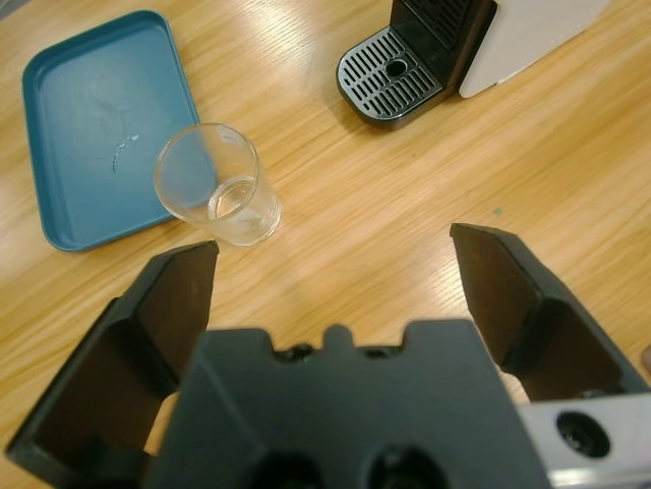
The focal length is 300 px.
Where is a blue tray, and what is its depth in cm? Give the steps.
Pixel: (102, 123)
Edge pixels: (30, 157), (194, 103)
Span in pixels = √((194 − 30)² + (157 − 103)²) = 173 px
True span ≈ 17.3 cm
Distance = focal length × true span ÷ span in pixels = 300 × 17.3 ÷ 173 = 30.0 cm
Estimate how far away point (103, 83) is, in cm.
31.1
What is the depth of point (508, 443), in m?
0.040
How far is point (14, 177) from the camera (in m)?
0.300
